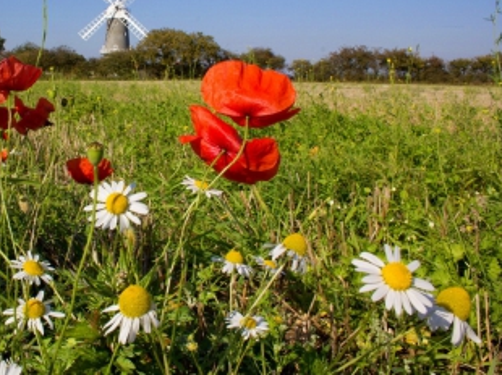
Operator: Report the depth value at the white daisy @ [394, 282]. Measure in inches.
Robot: 18.8 in
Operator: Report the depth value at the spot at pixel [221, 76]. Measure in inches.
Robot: 20.3 in
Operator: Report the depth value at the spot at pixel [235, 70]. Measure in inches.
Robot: 20.1 in
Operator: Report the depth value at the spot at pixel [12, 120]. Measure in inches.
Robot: 24.3 in
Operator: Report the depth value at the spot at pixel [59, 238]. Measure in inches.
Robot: 30.8 in
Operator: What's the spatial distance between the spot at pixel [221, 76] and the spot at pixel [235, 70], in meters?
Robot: 0.010 m
